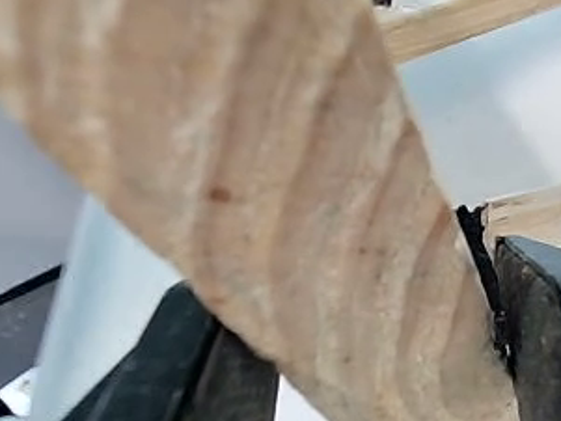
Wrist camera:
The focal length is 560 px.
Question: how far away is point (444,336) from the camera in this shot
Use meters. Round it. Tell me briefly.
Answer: It's 0.08 metres away.

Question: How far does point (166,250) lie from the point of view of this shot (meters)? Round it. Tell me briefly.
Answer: 0.06 metres, roughly.

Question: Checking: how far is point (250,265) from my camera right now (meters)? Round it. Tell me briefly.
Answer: Around 0.06 metres.

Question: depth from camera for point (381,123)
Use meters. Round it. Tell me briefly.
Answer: The depth is 0.06 metres.

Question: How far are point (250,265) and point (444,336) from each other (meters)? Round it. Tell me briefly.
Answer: Roughly 0.03 metres in a straight line.

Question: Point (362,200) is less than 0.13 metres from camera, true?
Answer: Yes

